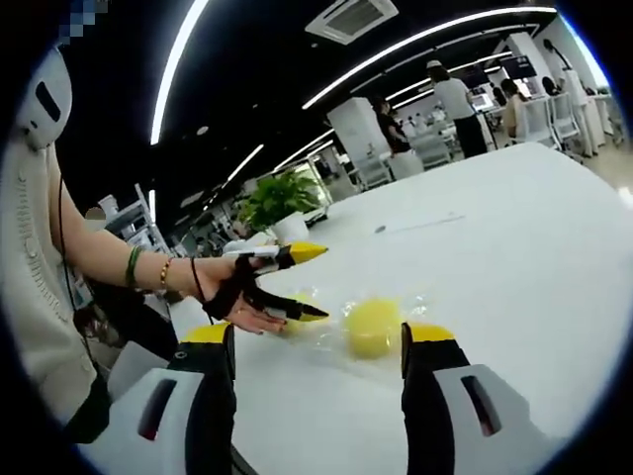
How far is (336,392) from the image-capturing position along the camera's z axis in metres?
0.20

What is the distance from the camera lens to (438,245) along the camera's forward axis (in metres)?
0.36

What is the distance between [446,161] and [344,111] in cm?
344.0

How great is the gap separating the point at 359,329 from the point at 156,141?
322.4 cm

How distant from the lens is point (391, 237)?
511 mm

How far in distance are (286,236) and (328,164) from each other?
5019 millimetres

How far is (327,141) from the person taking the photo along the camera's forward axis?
5.33 meters

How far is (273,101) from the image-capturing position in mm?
3494

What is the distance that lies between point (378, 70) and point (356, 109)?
1286 mm

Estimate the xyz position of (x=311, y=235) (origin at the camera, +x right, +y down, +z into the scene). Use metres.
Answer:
(-0.030, 0.001, 0.942)

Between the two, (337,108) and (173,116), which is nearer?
(173,116)

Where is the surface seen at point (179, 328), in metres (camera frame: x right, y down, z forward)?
(-0.573, 0.387, 0.662)

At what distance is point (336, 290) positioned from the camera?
16.56 inches

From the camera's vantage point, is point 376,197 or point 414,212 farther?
point 376,197

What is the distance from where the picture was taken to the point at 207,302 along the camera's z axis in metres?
0.25

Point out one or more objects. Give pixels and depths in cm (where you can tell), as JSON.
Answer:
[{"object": "counter", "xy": [514, 257]}, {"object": "small yellow silicone block", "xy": [373, 327], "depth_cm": 22.7}]

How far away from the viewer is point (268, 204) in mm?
795

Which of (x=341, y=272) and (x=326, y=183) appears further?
(x=326, y=183)
